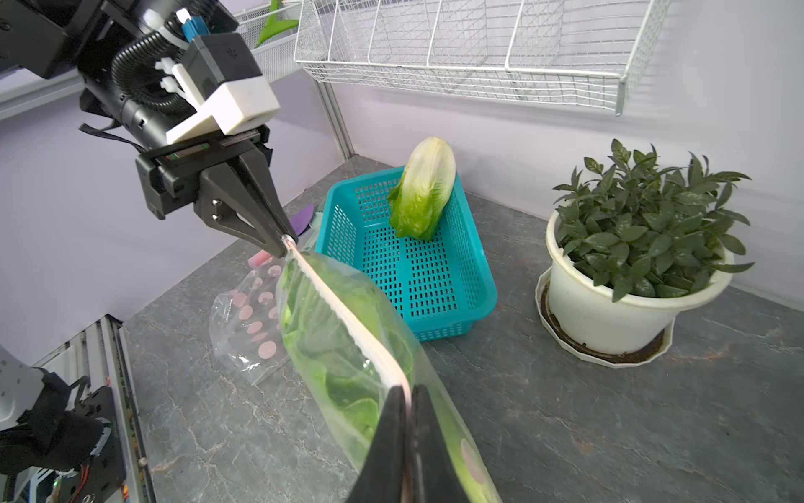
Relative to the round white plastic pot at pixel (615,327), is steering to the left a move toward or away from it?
away from

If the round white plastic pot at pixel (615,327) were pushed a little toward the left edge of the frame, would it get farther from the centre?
no

